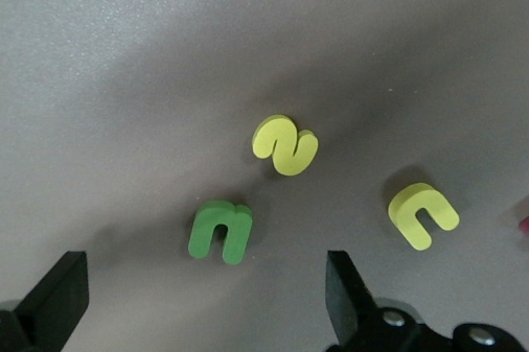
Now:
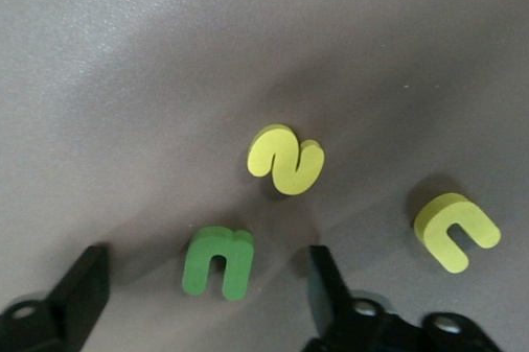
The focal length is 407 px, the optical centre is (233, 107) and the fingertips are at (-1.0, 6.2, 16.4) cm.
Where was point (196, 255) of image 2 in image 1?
[202, 224]
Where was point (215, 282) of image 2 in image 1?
[217, 248]
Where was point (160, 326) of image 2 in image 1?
[165, 286]
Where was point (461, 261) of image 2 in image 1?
[425, 241]
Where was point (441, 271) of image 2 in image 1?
[408, 248]
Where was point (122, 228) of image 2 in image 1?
[132, 206]
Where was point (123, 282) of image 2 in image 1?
[133, 249]
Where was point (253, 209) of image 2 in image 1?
[253, 186]
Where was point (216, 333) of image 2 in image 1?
[215, 294]
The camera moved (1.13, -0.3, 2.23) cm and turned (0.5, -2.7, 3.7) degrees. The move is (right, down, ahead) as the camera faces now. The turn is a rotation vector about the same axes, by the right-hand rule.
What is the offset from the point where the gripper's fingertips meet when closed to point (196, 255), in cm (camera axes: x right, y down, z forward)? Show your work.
Match in image 1: (202, 224)
Lens distortion: small
With the camera's turn undone = (202, 224) rotated by (-0.5, 2.7, -3.7) degrees = (229, 229)
Shift in x = 229 − 196 = 33 px
Pixels from centre = 229 − 233 = -4 px
Depth = (focal length × move right − pixels from centre × move ahead) / shift = (407 × 1.13 − (-4) × 2.23) / 33 = (459.91 − (-8.92)) / 33 = 468.83 / 33 = 14.2 cm
Right of the camera = (x − centre x) × depth / focal length = (196 − 233) × 14.2 / 407 = -1.3 cm
Down from the camera = (y − centre y) × depth / focal length = (255 − 107) × 14.2 / 407 = 5.2 cm
Offset = (right, down, depth) − fingertips = (-1.3, 5.2, 14.2) − (-1.0, 6.2, 16.4) = (-0.3, -1.0, -2.2) cm
Would the fingertips close on that exact spot? maybe
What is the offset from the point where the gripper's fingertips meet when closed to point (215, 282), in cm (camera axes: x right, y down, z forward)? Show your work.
Match in image 1: (217, 248)
Lens distortion: small
With the camera's turn undone = (217, 248) rotated by (-0.5, 2.7, -3.7) degrees = (245, 252)
Shift in x = 245 − 215 = 30 px
Pixels from centre = 245 − 233 = 12 px
Depth = (focal length × move right − pixels from centre × move ahead) / shift = (407 × 1.13 − 12 × 2.23) / 30 = (459.91 − 26.76) / 30 = 433.15 / 30 = 14.4 cm
Right of the camera = (x − centre x) × depth / focal length = (215 − 233) × 14.4 / 407 = -0.6 cm
Down from the camera = (y − centre y) × depth / focal length = (282 − 107) × 14.4 / 407 = 6.2 cm
Offset = (right, down, depth) − fingertips = (-0.6, 6.2, 14.4) − (-1.0, 6.2, 16.4) = (0.4, 0.0, -2.0) cm
Would the fingertips close on that exact spot? yes
